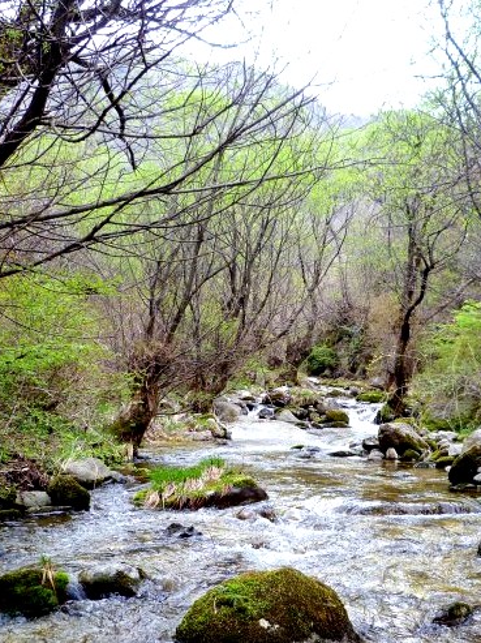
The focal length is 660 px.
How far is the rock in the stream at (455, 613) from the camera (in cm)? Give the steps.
Opposite edges: (434, 623), (472, 605)
Real span: about 31.3 cm
Span in pixels = sqrt((472 - 434)^2 + (623 - 605)^2) = 42 px
Depth = focal length * real span / span in pixels = 660 * 31.3 / 42 = 491.9 cm
